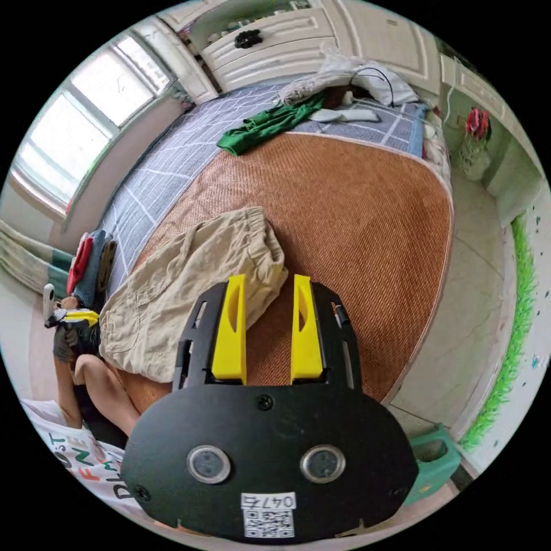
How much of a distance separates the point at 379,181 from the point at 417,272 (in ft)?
0.57

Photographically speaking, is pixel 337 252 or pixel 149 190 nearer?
pixel 337 252

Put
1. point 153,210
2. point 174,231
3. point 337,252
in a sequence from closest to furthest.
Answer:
1. point 337,252
2. point 174,231
3. point 153,210

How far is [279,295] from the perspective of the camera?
0.22 meters

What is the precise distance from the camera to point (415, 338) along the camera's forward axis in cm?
15.7

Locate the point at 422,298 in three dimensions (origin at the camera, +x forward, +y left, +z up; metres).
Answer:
(0.166, -0.196, -0.022)

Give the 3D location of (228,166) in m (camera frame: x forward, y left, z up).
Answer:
(0.361, 0.132, 0.309)

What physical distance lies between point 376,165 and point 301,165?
0.15 meters

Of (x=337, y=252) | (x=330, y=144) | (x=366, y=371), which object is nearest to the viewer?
(x=366, y=371)

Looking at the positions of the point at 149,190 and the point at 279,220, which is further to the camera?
the point at 149,190

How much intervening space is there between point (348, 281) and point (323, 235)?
3.08 inches

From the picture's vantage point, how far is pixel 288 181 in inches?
11.11

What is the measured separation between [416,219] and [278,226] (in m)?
0.23

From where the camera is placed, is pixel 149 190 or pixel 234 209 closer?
pixel 234 209

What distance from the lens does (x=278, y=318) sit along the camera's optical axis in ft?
0.70

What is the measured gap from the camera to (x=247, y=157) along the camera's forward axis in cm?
34.7

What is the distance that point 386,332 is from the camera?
0.551 ft

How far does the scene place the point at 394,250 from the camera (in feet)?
0.62

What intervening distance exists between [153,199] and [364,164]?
73.0 cm

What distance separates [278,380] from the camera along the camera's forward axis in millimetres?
189

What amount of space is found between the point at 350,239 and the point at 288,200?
132 mm

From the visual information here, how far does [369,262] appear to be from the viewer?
0.20 metres

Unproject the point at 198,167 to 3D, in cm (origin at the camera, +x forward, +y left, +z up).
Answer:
(43.1, 27.0, 38.8)
